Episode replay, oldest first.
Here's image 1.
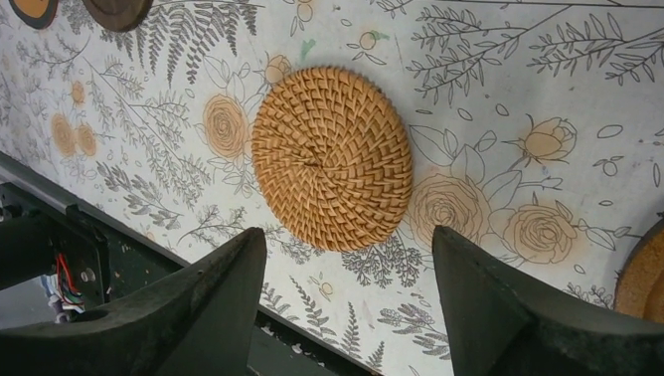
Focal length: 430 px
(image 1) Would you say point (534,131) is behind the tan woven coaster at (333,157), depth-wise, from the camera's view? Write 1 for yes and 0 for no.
0

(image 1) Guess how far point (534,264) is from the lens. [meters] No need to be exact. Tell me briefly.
Roughly 0.18 m from the viewpoint.

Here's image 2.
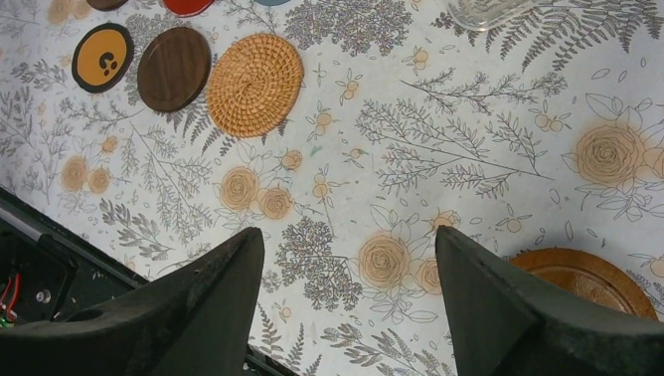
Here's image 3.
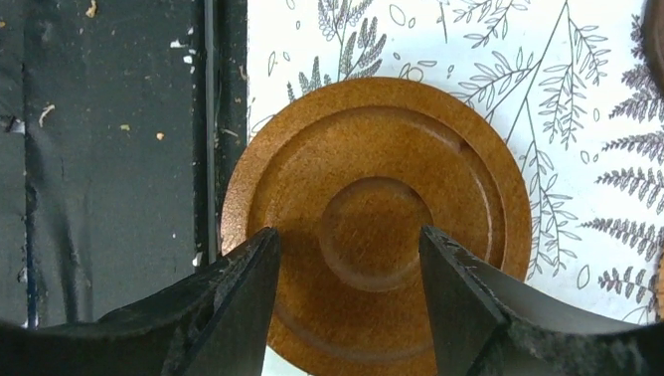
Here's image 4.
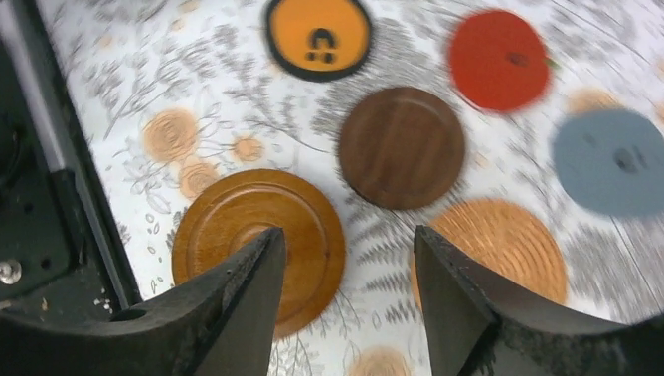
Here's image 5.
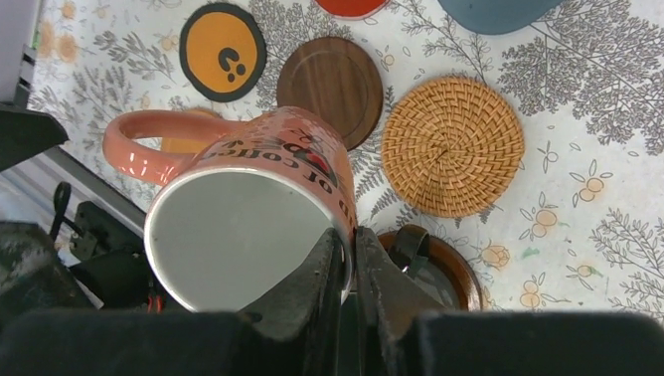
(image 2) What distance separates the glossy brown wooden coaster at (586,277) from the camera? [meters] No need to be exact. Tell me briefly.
0.26 m or so.

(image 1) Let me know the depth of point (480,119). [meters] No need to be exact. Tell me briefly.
Around 0.18 m.

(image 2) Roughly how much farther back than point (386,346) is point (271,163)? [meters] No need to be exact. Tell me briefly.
Close to 0.06 m.

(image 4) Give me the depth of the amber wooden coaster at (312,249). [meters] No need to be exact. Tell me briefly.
Close to 0.27 m.

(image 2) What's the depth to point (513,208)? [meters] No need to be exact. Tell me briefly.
0.29 m from the camera.

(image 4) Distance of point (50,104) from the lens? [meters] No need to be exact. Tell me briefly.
About 0.32 m.

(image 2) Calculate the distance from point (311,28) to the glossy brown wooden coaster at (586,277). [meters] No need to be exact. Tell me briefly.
approx 0.29 m

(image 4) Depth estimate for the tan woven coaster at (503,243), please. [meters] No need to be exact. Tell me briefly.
Around 0.27 m.

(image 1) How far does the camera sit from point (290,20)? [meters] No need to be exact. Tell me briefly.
Looks like 0.22 m.

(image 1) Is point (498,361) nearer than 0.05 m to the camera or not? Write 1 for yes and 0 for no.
0

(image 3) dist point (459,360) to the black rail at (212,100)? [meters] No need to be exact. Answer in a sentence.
I get 0.12 m.

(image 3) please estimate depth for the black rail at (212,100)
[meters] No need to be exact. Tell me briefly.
About 0.16 m from the camera.

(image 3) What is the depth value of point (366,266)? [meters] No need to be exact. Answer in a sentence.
I'd say 0.16 m.

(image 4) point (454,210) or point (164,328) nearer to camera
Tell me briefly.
Closer: point (164,328)

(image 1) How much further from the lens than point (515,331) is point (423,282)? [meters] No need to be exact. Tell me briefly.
Close to 0.14 m.

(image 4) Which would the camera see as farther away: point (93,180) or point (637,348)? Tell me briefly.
Point (93,180), I'd say.

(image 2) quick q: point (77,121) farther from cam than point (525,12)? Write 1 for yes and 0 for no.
1

